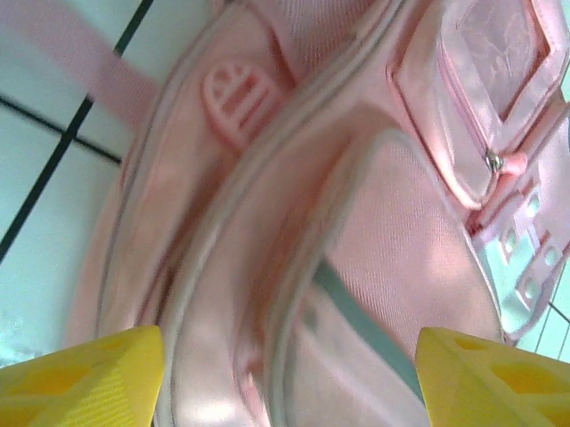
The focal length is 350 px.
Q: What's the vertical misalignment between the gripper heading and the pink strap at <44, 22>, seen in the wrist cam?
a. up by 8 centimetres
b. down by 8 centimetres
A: a
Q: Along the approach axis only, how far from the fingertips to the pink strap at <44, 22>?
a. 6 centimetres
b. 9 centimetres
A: b
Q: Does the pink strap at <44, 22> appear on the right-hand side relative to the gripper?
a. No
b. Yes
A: a
